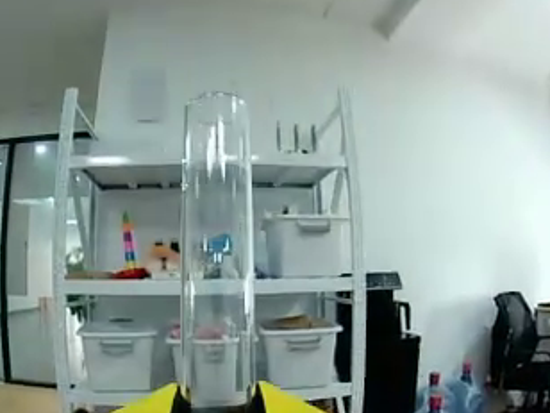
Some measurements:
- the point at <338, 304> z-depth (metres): 1.9
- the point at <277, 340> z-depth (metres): 1.3
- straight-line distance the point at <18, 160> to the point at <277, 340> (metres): 3.0
